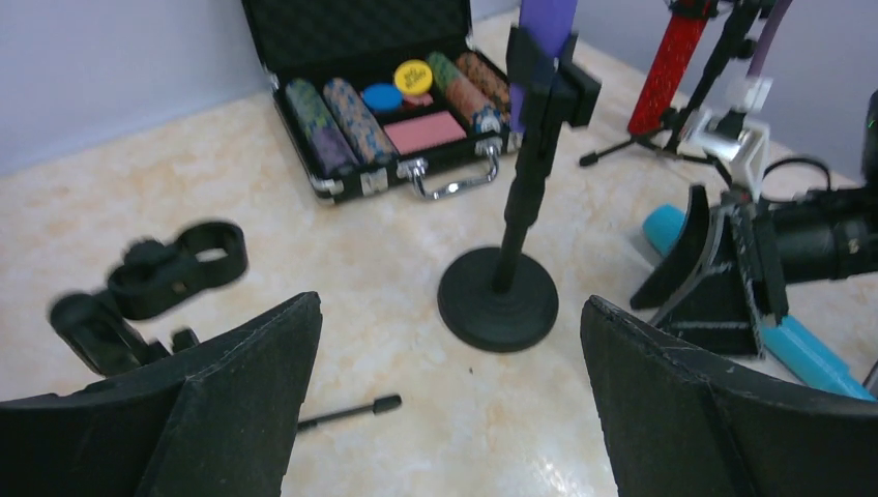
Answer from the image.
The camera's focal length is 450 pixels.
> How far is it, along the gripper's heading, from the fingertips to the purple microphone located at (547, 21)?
Still 18.7 cm.
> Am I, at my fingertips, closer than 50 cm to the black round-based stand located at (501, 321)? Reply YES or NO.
YES
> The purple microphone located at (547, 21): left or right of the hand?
I'm going with right.
